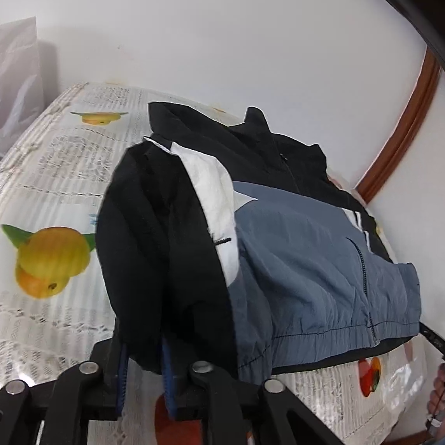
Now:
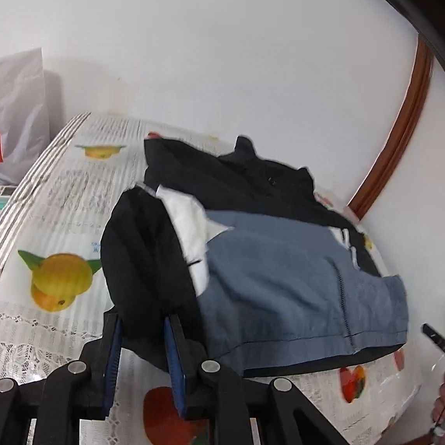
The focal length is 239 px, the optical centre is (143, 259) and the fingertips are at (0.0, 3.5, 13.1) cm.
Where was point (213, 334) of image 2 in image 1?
[243, 330]
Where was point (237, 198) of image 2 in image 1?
[250, 171]
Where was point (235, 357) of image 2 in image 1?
[266, 355]
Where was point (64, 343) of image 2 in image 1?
[56, 337]
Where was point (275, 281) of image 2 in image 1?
[304, 263]
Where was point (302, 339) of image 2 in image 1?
[331, 331]
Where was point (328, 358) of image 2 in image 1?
[353, 351]
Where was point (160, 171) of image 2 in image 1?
[167, 137]
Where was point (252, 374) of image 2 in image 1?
[280, 372]
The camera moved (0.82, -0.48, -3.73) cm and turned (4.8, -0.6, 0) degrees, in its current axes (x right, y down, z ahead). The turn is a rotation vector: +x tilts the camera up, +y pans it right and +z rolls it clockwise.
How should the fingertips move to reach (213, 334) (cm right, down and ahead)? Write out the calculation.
Same point in image 1: (243, 330)
Lens distortion: large, but it mostly cancels out here
Without the rotation = (243, 330) rotated by (-4.8, 0.6, 0) degrees = (249, 353)
Shift in x = 249 - 213 = 36 px
Pixels from centre = 249 - 143 = 106 px
Depth = (focal length * move right - pixels from centre * move ahead) / shift = (239 * 0.82 - 106 * (-3.73)) / 36 = (195.98 - (-395.38)) / 36 = 591.36 / 36 = 16.4 cm
Right of the camera ≈ 5.2 cm
Down from the camera ≈ 5.5 cm
Offset = (right, down, depth) - fingertips = (5.2, 5.5, 16.4) - (0.0, 3.5, 13.1) = (5.2, 2.0, 3.3) cm
Is that point where the fingertips would close? no
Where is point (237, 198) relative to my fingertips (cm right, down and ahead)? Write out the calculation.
Same point in image 1: (250, 171)
Lens distortion: too large to triangulate
Depth ≈ 29.9 cm
Right of the camera ≈ 12.8 cm
Down from the camera ≈ -8.3 cm
Offset = (right, down, depth) - fingertips = (12.8, -8.3, 29.9) - (0.0, 3.5, 13.1) = (12.8, -11.8, 16.8) cm
Is that point where the fingertips would close? no
